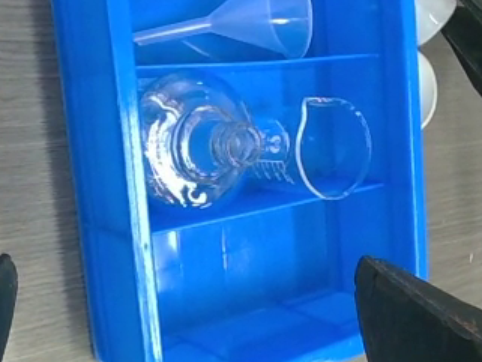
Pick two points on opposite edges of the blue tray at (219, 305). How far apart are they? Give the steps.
True size ≈ 20.7 cm
Edges: (68, 128), (418, 109)
Size in pixels = √((418 - 68)² + (128 - 109)²) = 351 px
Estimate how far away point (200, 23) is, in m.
0.354
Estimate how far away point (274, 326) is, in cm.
37.8
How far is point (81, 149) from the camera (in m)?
0.311
